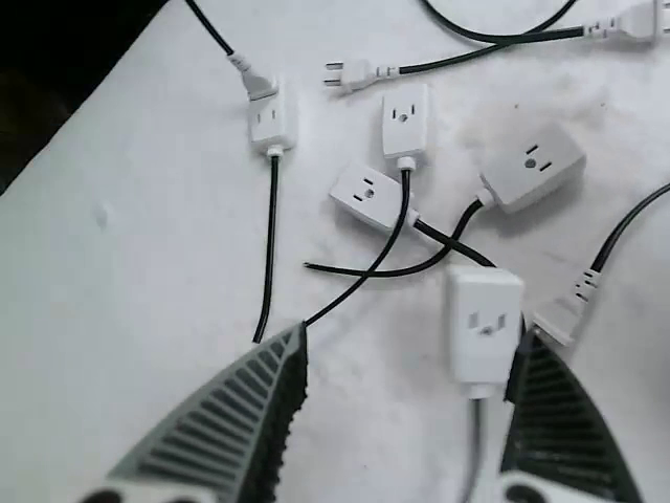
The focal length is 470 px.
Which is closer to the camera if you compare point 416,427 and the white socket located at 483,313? white socket located at 483,313
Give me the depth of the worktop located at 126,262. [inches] 14.9
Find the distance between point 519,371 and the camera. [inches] 4.1
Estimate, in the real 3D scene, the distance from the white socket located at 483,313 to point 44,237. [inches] 15.8
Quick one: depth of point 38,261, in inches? 16.6
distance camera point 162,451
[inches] 3.3
